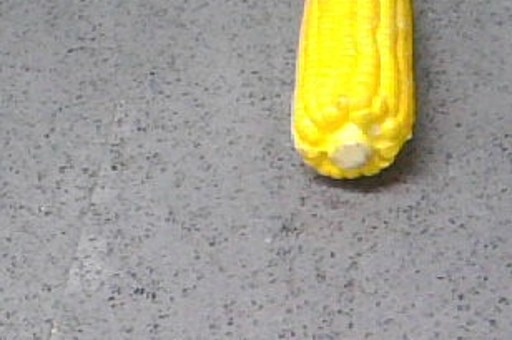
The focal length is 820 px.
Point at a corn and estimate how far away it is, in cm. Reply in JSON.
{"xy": [354, 106], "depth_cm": 30.8}
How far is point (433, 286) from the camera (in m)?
0.311
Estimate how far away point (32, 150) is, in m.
0.363
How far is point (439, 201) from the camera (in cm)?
33.7
